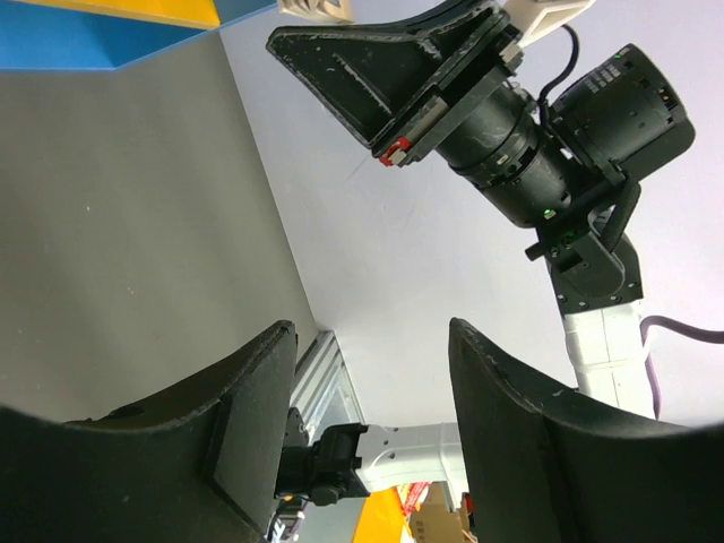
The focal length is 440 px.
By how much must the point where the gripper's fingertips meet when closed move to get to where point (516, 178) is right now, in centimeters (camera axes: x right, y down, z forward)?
(9.2, -7.8, 12.7)

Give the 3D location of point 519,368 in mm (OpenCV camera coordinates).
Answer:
(34, 22, 99)

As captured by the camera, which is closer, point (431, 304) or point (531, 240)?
point (531, 240)

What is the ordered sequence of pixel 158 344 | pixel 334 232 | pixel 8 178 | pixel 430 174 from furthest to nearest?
pixel 334 232
pixel 430 174
pixel 158 344
pixel 8 178

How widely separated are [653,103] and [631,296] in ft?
0.443

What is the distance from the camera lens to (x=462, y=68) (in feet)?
0.777

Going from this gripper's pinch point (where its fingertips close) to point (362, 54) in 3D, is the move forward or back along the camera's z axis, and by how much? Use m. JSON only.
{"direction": "forward", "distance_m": 0.094}

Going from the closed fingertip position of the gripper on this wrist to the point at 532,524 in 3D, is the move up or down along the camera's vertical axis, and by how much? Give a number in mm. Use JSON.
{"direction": "down", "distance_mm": 22}

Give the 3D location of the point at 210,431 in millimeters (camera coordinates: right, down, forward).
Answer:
(-26, 27, 73)

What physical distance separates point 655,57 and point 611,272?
45.7 centimetres

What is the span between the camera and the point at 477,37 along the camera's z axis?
22.6 cm

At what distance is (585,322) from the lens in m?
0.334

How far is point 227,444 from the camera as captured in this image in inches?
3.21

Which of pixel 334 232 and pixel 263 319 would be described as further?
pixel 334 232

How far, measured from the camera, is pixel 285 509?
61.9 cm

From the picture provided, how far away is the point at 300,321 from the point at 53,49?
50.5 centimetres

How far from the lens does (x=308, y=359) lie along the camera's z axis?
30.58 inches

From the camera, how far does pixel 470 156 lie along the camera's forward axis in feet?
0.888

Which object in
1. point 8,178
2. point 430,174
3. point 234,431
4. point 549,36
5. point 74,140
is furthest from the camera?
point 430,174

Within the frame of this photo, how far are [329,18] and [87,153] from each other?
0.286 meters

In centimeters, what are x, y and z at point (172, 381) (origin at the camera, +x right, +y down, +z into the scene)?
(-21.0, 11.8, 47.2)

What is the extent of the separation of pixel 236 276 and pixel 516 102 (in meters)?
0.457

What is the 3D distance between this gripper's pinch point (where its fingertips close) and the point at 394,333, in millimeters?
695

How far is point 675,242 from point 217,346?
0.671 meters

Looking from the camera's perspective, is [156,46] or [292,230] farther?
[292,230]

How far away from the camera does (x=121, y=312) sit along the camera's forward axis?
425 mm

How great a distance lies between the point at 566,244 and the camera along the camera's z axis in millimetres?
292
